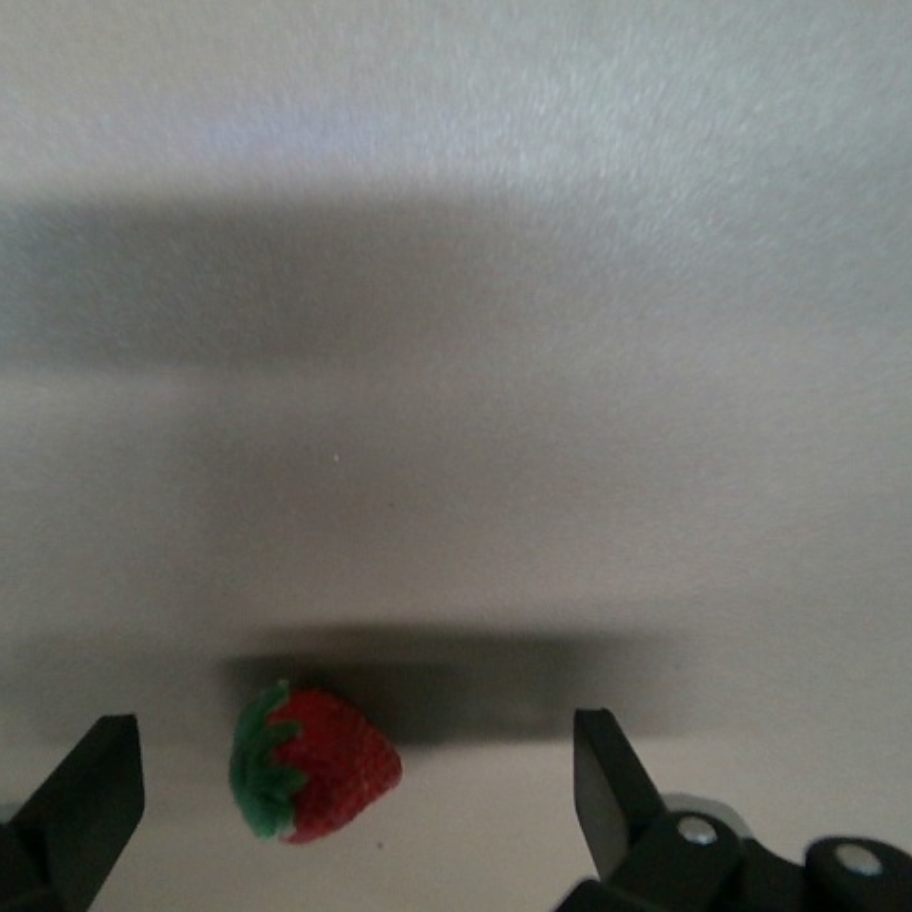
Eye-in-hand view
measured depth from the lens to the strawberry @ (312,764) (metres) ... 0.147
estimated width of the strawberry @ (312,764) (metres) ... 0.030
